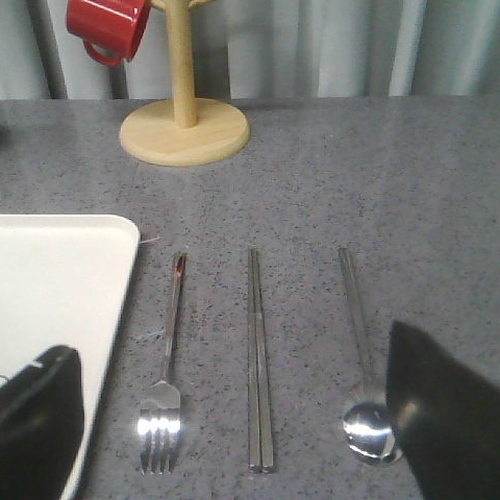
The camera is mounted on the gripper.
<question>Which side of the thin shiny metal handle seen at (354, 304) do I put my fingers on to slide it closer to the gripper, right or left, in the camera view?</question>
<answer>Right.</answer>
<question>If you ran np.fliplr on the photo, which side would the thin shiny metal handle appear on, left or right?</question>
<answer>Left.</answer>
